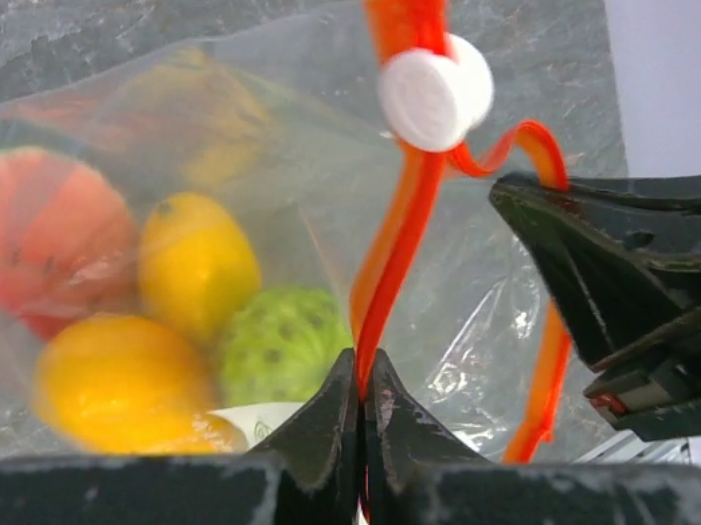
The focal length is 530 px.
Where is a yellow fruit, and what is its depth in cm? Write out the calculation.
Position in the image: (122, 386)
Opposite edges: (36, 381), (211, 387)
Size in the image = sqrt((211 - 36)^2 + (387 - 381)^2) = 175 px
Actual size ≈ 8.4 cm
Distance = focal length * actual size / size in the image = 530 * 8.4 / 175 = 25.4 cm
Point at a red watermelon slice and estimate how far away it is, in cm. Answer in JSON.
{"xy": [30, 223], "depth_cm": 30.4}
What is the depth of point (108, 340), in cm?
26.5
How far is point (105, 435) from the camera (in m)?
0.259
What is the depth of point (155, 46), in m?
0.351
